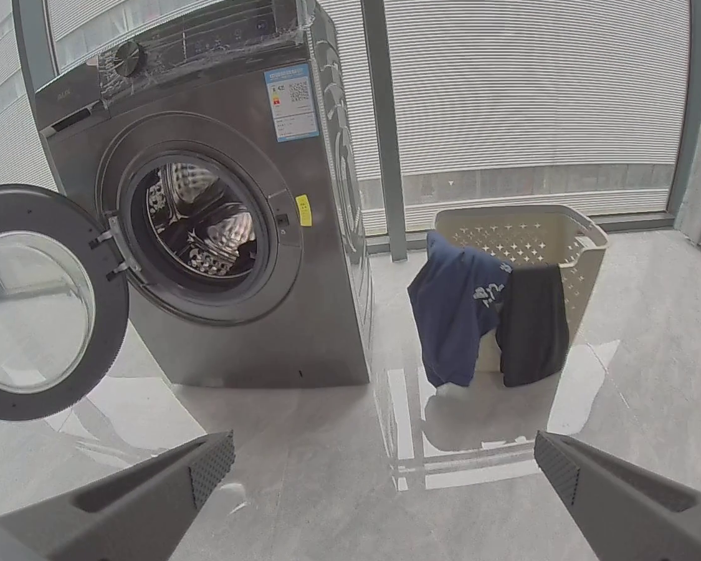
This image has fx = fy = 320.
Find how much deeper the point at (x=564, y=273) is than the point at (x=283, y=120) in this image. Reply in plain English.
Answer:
Looks like 108 mm.
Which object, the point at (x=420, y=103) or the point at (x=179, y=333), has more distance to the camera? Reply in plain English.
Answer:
The point at (x=420, y=103) is the more distant one.
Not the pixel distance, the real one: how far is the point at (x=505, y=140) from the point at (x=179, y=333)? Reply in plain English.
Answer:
I'd say 1315 mm.
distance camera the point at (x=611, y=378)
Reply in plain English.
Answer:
I'd say 642 mm.
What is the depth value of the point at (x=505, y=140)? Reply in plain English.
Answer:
About 1151 mm from the camera.
